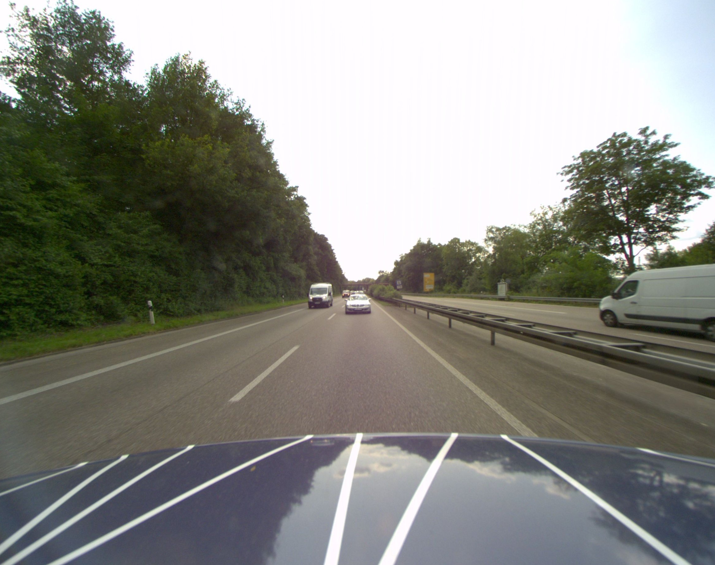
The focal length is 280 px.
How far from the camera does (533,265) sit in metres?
51.3

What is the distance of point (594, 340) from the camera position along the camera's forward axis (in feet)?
32.8

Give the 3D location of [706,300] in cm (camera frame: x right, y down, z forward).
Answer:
(1084, 56, 861)

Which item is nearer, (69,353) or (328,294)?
(69,353)

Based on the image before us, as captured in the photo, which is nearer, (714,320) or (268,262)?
(714,320)

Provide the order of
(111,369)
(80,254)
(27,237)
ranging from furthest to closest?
(80,254), (27,237), (111,369)

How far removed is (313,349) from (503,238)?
44.7 m

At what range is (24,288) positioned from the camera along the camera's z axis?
9447 mm

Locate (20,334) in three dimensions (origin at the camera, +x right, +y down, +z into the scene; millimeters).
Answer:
(-10719, 1684, 8975)

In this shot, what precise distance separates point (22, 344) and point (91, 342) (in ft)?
5.20

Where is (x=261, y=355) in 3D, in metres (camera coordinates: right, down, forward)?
(-2.62, 2.00, 7.63)

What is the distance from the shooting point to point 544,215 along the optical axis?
56780 mm

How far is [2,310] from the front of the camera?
29.2ft

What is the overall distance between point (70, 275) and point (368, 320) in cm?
1284

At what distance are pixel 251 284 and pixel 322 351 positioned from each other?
25.7 metres

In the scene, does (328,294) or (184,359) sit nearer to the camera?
(184,359)

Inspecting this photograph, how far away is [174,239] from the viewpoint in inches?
746

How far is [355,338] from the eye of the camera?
393 inches

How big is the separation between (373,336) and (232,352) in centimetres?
480

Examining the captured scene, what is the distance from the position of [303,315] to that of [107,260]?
11046mm

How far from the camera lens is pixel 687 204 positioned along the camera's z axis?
68.2 ft

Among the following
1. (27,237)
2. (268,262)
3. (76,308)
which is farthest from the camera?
(268,262)

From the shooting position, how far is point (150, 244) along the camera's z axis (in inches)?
651
